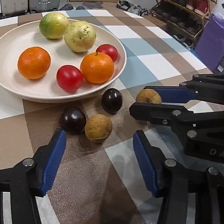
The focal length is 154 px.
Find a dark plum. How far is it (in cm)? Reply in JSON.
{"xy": [73, 120], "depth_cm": 15.9}
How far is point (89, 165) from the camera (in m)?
0.147
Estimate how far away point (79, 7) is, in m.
1.690
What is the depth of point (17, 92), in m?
0.156
